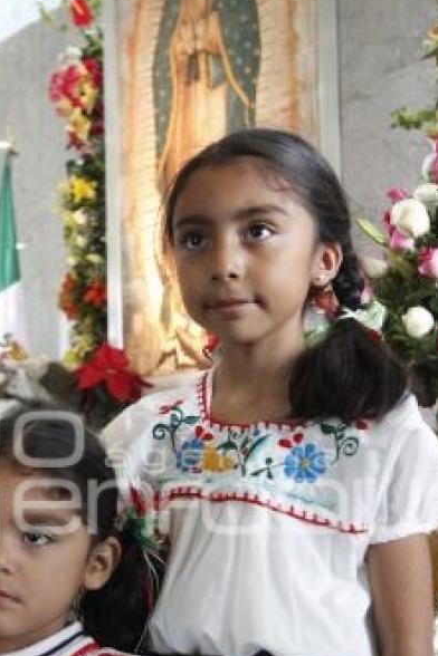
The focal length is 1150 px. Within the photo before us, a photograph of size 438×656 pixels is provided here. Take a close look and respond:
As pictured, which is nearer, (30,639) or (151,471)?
(30,639)

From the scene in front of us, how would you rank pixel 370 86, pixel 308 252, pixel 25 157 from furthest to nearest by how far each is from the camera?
pixel 25 157, pixel 370 86, pixel 308 252

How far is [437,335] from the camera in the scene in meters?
2.45

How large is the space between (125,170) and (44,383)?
1358 millimetres

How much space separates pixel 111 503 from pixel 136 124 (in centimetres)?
365

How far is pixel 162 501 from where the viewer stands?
1.40 metres

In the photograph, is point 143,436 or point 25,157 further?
point 25,157

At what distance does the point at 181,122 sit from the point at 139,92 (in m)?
0.29

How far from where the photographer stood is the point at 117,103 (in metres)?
4.88

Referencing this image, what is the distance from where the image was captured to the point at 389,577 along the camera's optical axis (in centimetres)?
132

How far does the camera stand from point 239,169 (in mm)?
1373

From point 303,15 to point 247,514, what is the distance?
10.1 ft

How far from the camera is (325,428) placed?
4.52 feet

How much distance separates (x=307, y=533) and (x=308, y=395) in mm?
166

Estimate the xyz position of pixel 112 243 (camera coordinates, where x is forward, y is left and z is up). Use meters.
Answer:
(4.78, 0.44, 0.34)

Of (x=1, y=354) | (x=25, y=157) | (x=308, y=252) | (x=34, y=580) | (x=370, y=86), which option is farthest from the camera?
(x=25, y=157)

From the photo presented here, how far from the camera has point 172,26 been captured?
4727mm

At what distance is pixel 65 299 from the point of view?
5.15 meters

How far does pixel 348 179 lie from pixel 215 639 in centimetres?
298

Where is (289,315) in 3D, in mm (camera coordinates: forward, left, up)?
(1393, -84, 14)

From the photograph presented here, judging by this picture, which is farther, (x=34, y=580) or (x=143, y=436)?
(x=143, y=436)

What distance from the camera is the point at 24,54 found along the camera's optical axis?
257 inches

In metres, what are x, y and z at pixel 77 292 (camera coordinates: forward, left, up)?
(5.10, 0.63, 0.15)
